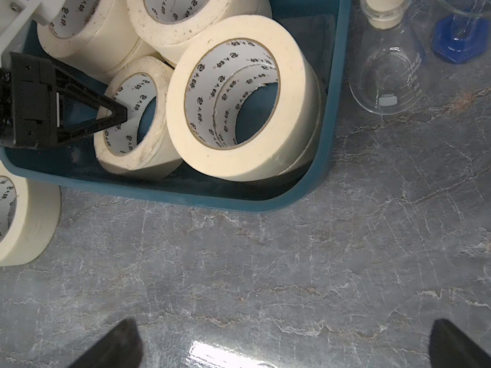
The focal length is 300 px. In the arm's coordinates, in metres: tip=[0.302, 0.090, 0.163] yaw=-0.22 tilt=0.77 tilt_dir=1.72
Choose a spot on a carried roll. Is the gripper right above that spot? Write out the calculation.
Carried roll: at (245, 53)
Spot straight below the gripper: (347, 283)
Gap right in the image ≈ -0.065 m
Gap up in the image ≈ 0.169 m
Image right, in the arm's axes = (cos(yaw), sin(yaw)) = (cos(-0.22), sin(-0.22)) = (0.976, -0.218)
Image up, in the arm's axes = (-sin(yaw), cos(yaw)) = (0.218, 0.976)
Move = gap right × image right + gap up × image up = -0.065 × (0.976, -0.218) + 0.169 × (0.218, 0.976) = (-0.027, 0.179) m
New position = tip + move = (0.302, 0.090) + (-0.027, 0.179) = (0.275, 0.269) m
Distance to move = √((-0.027)² + 0.179²) = 0.181 m
Lined up (within 0.02 m)? 0.181 ≥ 0.02, so no
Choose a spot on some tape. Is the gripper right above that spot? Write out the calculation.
Tape: at (15, 233)
Spot straight below the gripper: (347, 283)
Gap right in the image ≈ -0.360 m
Gap up in the image ≈ 0.037 m
Image right, in the arm's axes = (cos(yaw), sin(yaw)) = (cos(-0.22), sin(-0.22)) = (0.976, -0.218)
Image up, in the arm's axes = (-sin(yaw), cos(yaw)) = (0.218, 0.976)
Move = gap right × image right + gap up × image up = -0.360 × (0.976, -0.218) + 0.037 × (0.218, 0.976) = (-0.343, 0.115) m
New position = tip + move = (0.302, 0.090) + (-0.343, 0.115) = (-0.041, 0.205) m
Distance to move = √((-0.343)² + 0.115²) = 0.362 m
Lined up (within 0.02 m)? 0.362 ≥ 0.02, so no
